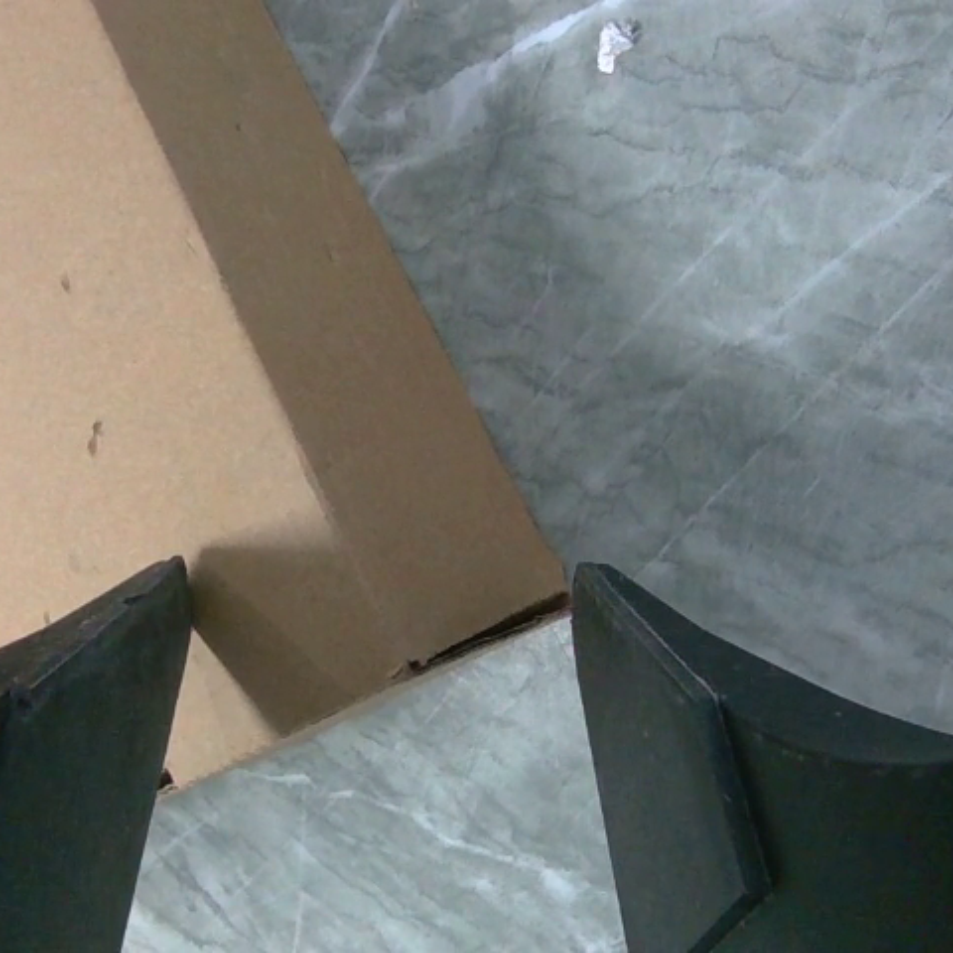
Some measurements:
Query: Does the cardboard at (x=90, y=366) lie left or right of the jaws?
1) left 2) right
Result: 1)
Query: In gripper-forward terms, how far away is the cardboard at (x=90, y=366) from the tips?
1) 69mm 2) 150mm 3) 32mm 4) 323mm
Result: 3)
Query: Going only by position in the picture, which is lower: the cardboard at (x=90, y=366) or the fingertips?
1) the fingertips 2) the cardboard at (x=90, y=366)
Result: 1)
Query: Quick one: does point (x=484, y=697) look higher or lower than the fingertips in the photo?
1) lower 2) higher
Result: 1)
